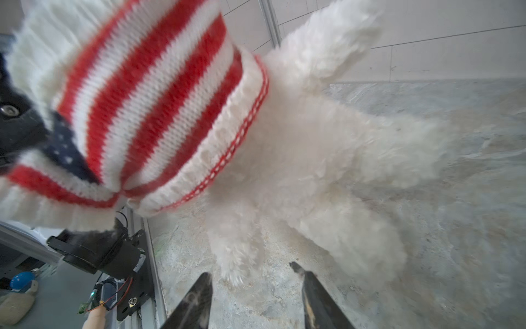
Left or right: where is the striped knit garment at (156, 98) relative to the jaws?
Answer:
left
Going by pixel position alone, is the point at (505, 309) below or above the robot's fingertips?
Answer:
below
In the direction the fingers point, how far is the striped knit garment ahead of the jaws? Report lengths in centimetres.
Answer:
roughly 1.8 cm
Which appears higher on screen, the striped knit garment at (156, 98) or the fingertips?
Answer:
the striped knit garment at (156, 98)
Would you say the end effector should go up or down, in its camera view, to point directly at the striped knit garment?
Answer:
up
